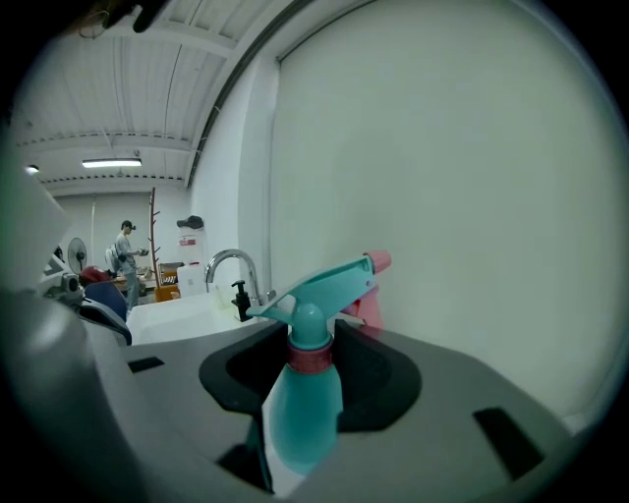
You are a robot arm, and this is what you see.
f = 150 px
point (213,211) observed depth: 95.9 cm
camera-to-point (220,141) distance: 94.5 cm
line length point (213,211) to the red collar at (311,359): 120.3 cm
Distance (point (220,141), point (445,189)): 147.7 cm
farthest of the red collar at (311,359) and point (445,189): point (445,189)
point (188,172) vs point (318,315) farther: point (188,172)
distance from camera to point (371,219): 38.9 cm
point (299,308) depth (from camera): 9.0 cm
